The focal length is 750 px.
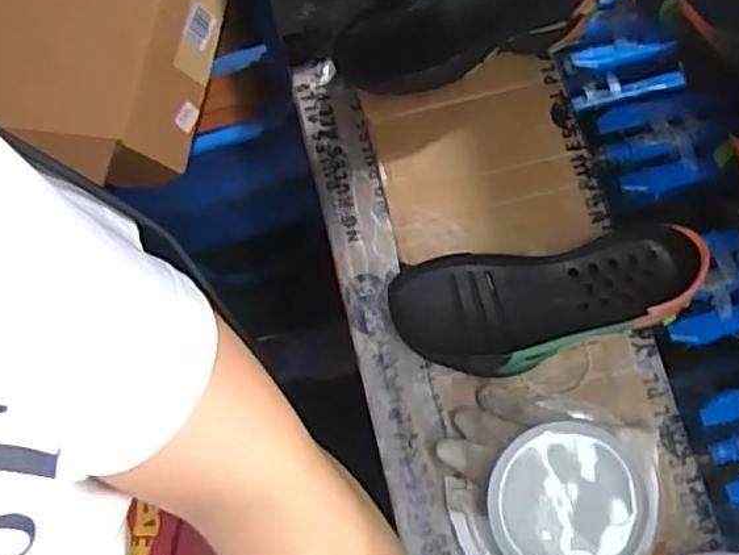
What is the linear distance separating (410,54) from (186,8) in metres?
0.40

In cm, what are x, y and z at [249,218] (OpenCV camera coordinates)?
(-19.8, -9.9, 128.9)

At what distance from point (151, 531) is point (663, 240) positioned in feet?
1.39

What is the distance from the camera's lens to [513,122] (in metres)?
0.66

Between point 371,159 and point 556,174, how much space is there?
0.541 feet

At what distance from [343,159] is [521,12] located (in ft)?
0.65

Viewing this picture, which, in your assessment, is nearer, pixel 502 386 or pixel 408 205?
pixel 502 386

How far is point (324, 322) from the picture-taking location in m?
1.33

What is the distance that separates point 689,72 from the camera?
696mm

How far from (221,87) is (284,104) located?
8.3 centimetres

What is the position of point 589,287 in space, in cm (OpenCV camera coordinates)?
(17.8, 0.8, 58.5)

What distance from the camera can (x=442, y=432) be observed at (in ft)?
1.95

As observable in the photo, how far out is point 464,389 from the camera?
59.8 centimetres

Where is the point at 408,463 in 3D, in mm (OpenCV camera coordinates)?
(32, 147, 591)

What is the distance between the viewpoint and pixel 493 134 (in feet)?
2.15

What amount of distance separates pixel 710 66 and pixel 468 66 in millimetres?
247

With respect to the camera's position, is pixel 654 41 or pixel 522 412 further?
pixel 654 41

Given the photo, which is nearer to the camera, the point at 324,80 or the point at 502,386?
the point at 502,386

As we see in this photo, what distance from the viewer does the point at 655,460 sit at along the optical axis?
0.56 m

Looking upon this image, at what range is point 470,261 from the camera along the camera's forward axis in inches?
23.68

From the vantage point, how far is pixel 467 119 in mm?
663
